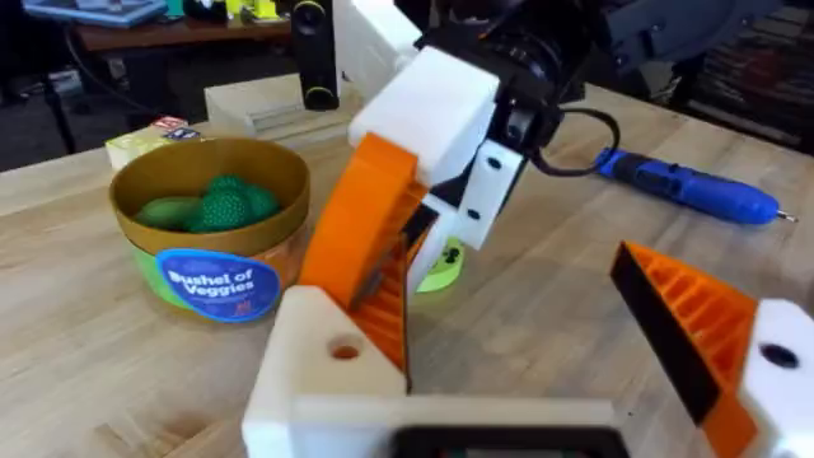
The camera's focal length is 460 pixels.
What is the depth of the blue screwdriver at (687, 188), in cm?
56.4
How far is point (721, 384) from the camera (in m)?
0.111
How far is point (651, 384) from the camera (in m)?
0.353
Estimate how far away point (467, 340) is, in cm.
37.1
